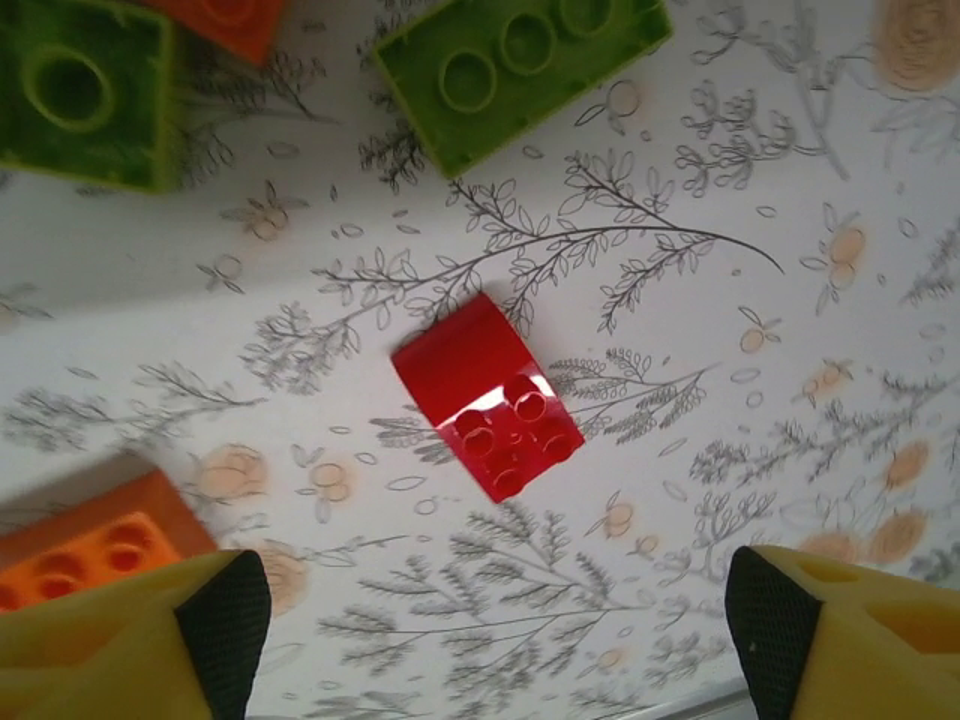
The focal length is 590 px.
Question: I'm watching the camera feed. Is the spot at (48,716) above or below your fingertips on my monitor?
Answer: below

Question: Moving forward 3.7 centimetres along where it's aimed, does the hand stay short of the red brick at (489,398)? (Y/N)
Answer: Y

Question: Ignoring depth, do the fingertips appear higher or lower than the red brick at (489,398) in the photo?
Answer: lower

